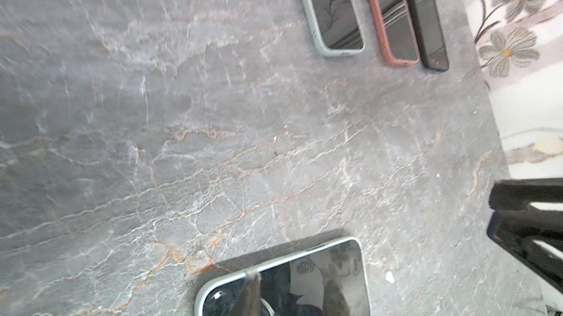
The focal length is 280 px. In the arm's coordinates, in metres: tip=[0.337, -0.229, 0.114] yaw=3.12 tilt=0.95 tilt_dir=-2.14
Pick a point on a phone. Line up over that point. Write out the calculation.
Phone: at (292, 301)
Going straight down, the gripper lands at: (190, 262)
Offset right in the picture ~ 0.074 m
Offset up in the picture ~ -0.028 m
Picture right, in the arm's axes = (cos(yaw), sin(yaw)) = (cos(3.12), sin(3.12)) = (-1.000, 0.022)
Picture up, in the arm's axes = (-sin(yaw), cos(yaw)) = (-0.022, -1.000)
Move = offset right * picture right + offset up * picture up = 0.074 * (-1.000, 0.022) + (-0.028) * (-0.022, -1.000) = (-0.073, 0.030) m
Goal = tip + move = (0.337, -0.229) + (-0.073, 0.030) = (0.264, -0.199) m
Distance to move = sqrt((-0.073)**2 + 0.030**2) = 0.079 m
Already lined up (within 0.02 m)? 0.079 >= 0.02, so no
